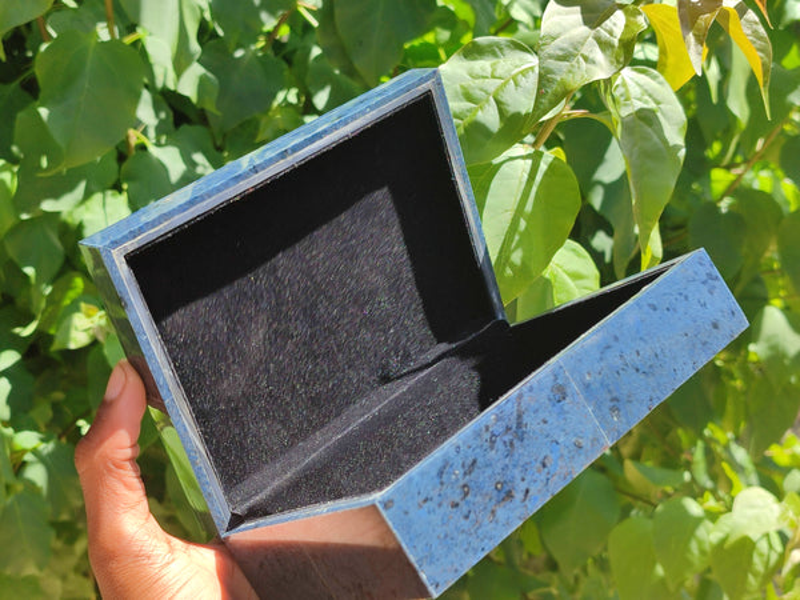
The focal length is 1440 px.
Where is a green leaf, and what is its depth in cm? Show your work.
Pixel: (648, 144)
Edges: (643, 67), (648, 264)
Size in pixels = √((648 − 643)² + (264 − 67)²) = 197 px
Actual size ≈ 7.0 cm
Distance from the camera = focal length × actual size / size in pixels = 1440 × 7.0 / 197 = 51.2 cm
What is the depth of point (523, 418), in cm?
45.2
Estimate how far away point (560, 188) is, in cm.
53.6
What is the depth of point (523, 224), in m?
0.535
